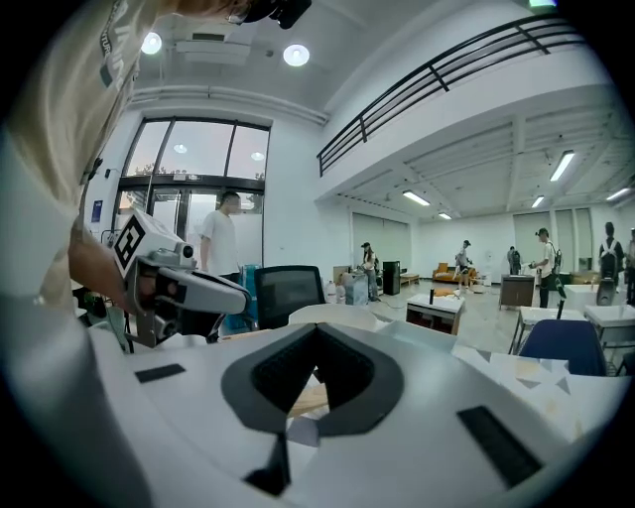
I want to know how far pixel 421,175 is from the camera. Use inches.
97.0 in
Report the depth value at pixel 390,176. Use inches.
105.5 in
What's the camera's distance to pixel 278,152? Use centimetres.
317.2 cm
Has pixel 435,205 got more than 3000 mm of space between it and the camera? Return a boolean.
true
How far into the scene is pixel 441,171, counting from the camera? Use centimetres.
218.1 cm
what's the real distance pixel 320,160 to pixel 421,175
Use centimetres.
236.1 cm
